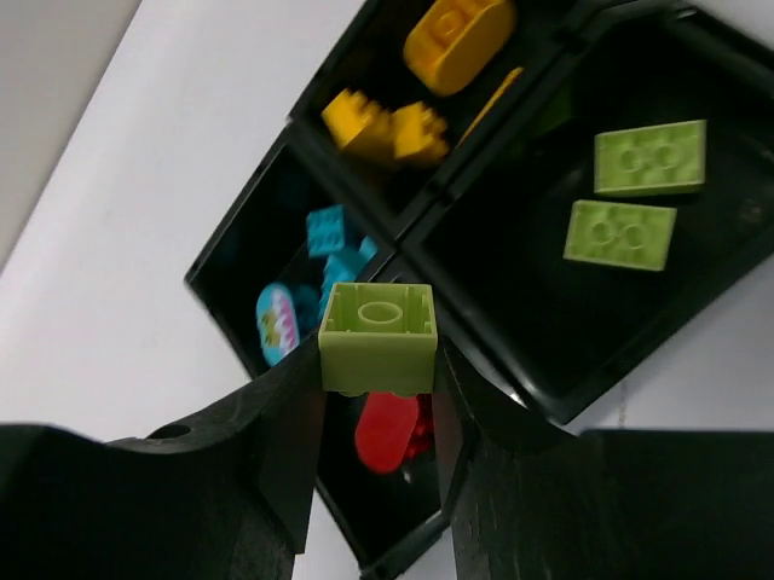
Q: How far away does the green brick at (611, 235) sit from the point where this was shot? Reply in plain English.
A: The range from the camera to the green brick at (611, 235) is 9.7 inches.
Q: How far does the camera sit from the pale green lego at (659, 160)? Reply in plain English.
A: From the viewpoint of this photo, the pale green lego at (659, 160) is 9.4 inches away.
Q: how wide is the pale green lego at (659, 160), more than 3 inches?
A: no
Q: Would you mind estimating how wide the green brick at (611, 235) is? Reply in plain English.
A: The green brick at (611, 235) is roughly 1.3 inches across.
